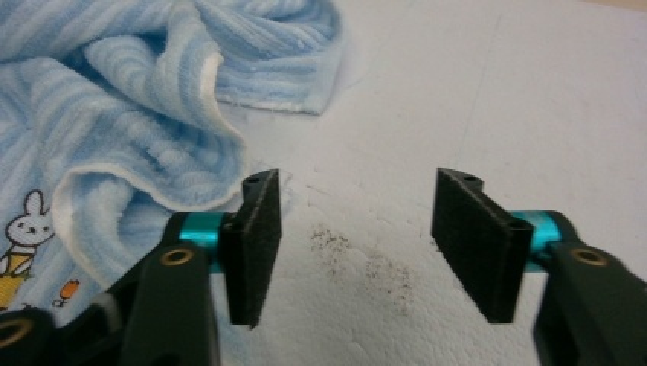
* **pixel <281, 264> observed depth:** 14.3 cm.
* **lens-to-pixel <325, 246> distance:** 14.8 cm.
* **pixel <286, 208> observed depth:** 16.0 cm.
